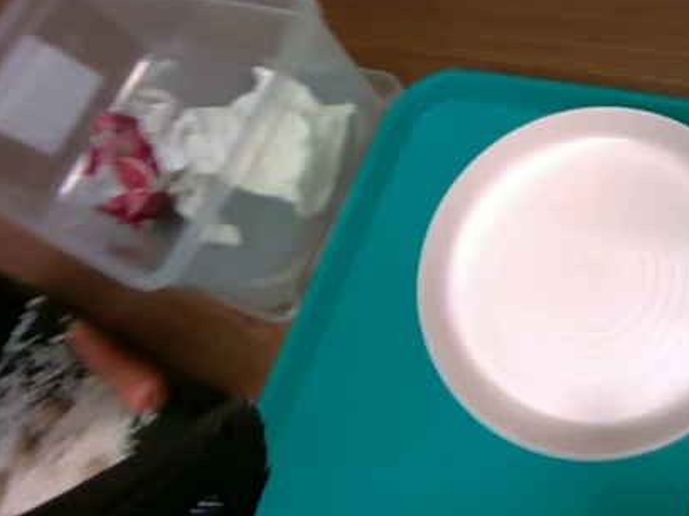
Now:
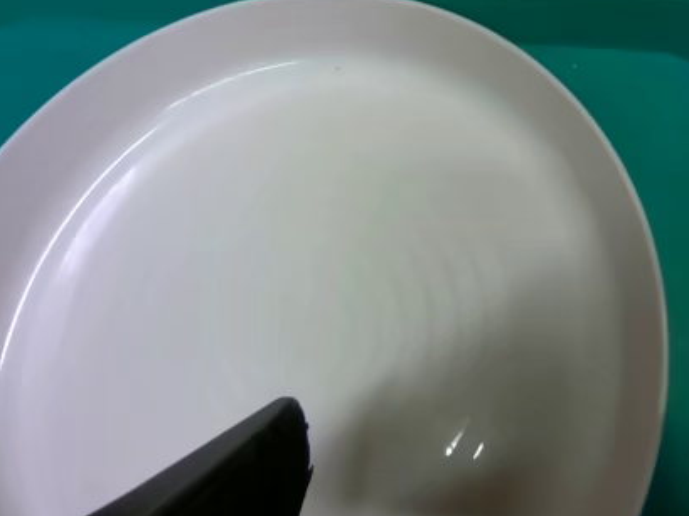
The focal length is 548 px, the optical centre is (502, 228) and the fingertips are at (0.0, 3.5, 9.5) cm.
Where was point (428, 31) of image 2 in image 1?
[665, 131]
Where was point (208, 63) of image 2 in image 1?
[555, 137]
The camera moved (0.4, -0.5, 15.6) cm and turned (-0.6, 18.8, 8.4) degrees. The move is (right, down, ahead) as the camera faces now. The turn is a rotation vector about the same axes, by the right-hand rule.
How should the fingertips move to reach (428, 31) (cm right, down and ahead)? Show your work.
In image 1: (665, 131)
Lens distortion: small
Corrected for the turn = (665, 131) rotated by (0.6, -18.8, -8.4) degrees = (466, 120)
Parallax in y = 120 - 31 = 89 px
Pixels from centre = 120 - 228 = -108 px
Depth = (focal length * move down - pixels from centre * move ahead) / parallax = (548 * (-0.5) - (-108) * 15.6) / 89 = (-274 - (-1684.8)) / 89 = 1410.8 / 89 = 15.9 cm
Right of the camera = (x - centre x) * depth / focal length = (428 - 502) * 15.9 / 548 = -2.1 cm
Down from the camera = (y - centre y) * depth / focal length = (31 - 228) * 15.9 / 548 = -5.7 cm
Offset = (right, down, depth) - fingertips = (-2.1, -5.7, 15.9) - (0.0, 3.5, 9.5) = (-2.1, -9.2, 6.4) cm
If I closed now, would that point be between the fingertips? no
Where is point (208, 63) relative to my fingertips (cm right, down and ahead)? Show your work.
In image 1: (555, 137)
Lens distortion: small
Corrected for the turn = (555, 137) rotated by (0.6, -18.8, -8.4) degrees = (358, 135)
Parallax in x = 358 - 208 = 150 px
Pixels from centre = 358 - 502 = -144 px
Depth = (focal length * move right - pixels from centre * move ahead) / parallax = (548 * 0.4 - (-144) * 15.6) / 150 = (219.2 - (-2246.4)) / 150 = 2465.6 / 150 = 16.4 cm
Right of the camera = (x - centre x) * depth / focal length = (208 - 502) * 16.4 / 548 = -8.8 cm
Down from the camera = (y - centre y) * depth / focal length = (63 - 228) * 16.4 / 548 = -4.9 cm
Offset = (right, down, depth) - fingertips = (-8.8, -4.9, 16.4) - (0.0, 3.5, 9.5) = (-8.8, -8.4, 6.9) cm
If I closed now, would that point be between the fingertips? no
